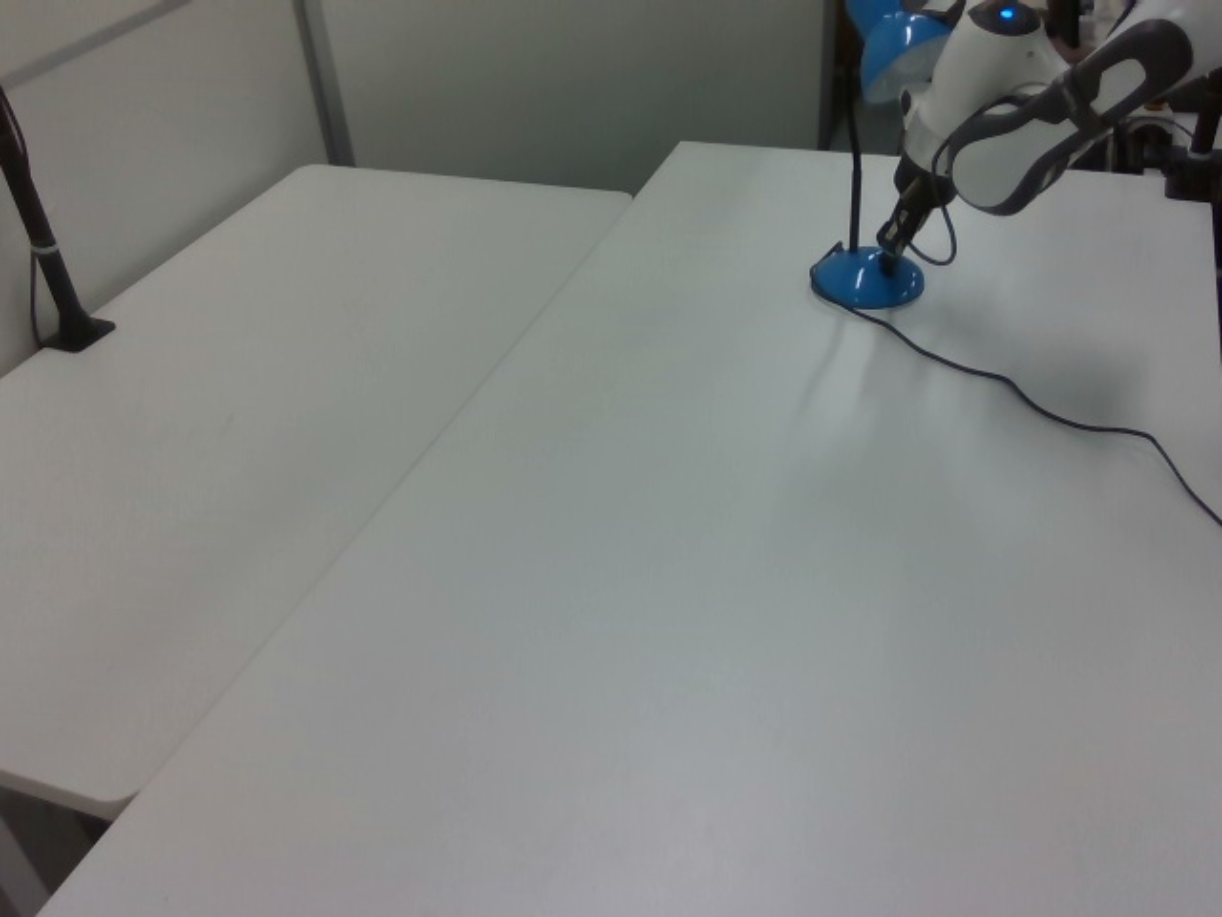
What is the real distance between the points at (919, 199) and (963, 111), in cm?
13.3
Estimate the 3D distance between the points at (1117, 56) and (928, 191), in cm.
31.8
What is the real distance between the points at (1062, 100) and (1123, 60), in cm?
6.2
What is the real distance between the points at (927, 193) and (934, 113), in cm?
10.3
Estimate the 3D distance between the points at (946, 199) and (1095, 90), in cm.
29.8
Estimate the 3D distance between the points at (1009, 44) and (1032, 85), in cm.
5.0
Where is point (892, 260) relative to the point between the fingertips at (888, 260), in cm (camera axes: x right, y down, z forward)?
0.0, 0.3, -1.8
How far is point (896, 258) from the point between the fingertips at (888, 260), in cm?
1.9
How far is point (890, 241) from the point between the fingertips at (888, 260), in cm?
10.5
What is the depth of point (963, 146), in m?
1.13
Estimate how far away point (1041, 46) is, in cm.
113.9
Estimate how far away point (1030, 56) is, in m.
1.14
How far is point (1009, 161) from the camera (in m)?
1.10
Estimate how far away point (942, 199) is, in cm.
131.1
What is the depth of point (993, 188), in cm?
112.0
